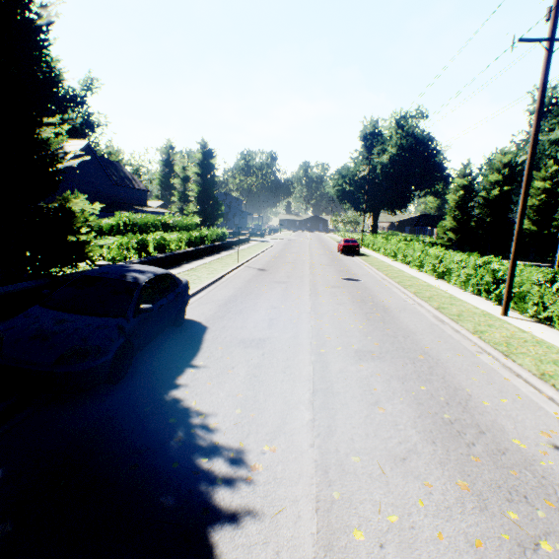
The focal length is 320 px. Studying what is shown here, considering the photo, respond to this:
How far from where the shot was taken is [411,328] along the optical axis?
9.67 metres

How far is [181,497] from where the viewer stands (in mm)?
3372

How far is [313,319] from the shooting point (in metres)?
9.81

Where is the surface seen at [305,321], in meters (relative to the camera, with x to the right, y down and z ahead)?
(0.75, 1.25, 9.56)

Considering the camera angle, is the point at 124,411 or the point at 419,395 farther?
the point at 419,395

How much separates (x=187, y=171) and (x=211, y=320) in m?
68.6

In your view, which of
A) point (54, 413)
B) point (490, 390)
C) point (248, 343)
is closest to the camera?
point (54, 413)

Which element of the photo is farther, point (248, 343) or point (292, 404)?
point (248, 343)

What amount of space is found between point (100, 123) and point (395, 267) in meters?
54.4

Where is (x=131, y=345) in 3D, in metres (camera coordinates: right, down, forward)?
(-2.79, 1.23, 5.88)

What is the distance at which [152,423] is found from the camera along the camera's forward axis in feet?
14.7

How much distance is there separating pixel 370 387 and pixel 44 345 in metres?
5.43

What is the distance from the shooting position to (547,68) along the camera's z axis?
10.0 metres

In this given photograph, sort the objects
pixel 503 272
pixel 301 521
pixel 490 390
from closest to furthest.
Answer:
pixel 301 521
pixel 490 390
pixel 503 272

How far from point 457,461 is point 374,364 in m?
2.79

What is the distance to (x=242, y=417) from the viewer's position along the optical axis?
4.78 meters

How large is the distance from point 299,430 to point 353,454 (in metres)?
0.78

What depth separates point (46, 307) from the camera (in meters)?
5.56

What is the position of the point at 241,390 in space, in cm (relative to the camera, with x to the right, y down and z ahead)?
(-68, 191, 550)

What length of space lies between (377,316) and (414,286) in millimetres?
6725

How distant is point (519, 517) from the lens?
3521 millimetres

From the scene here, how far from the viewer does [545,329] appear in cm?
1019

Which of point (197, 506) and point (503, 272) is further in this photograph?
point (503, 272)
